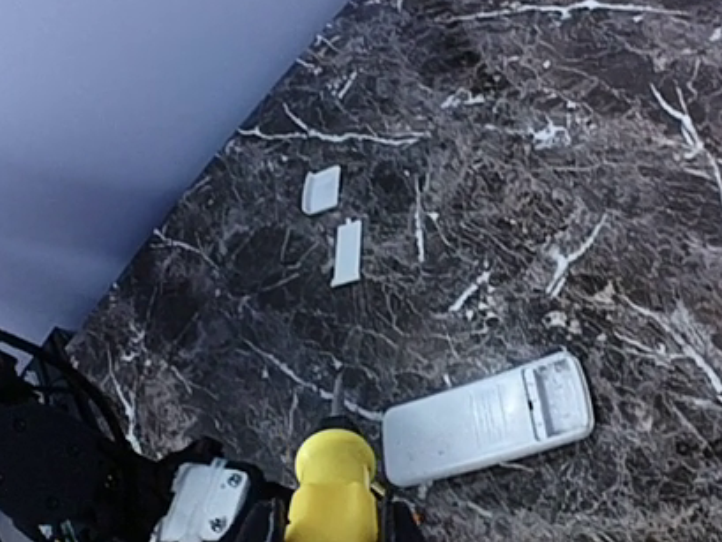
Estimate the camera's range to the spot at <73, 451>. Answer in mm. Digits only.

243

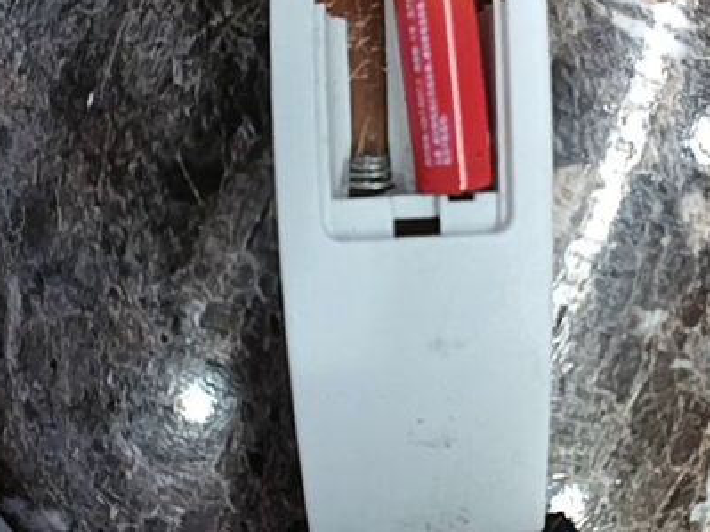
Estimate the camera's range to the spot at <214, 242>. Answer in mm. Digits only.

97

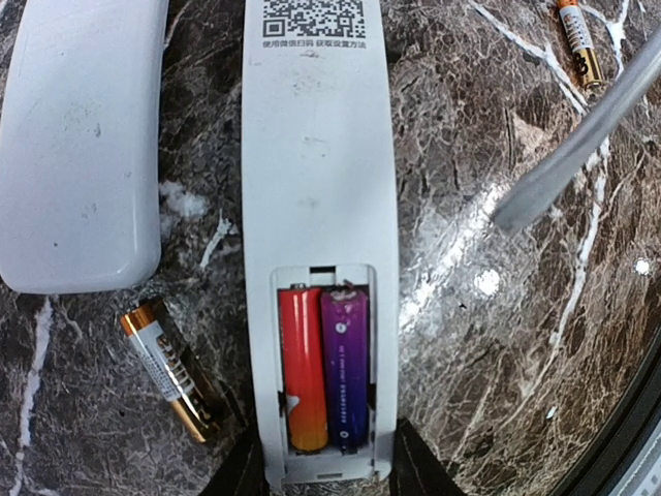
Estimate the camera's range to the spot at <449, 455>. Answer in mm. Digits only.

106

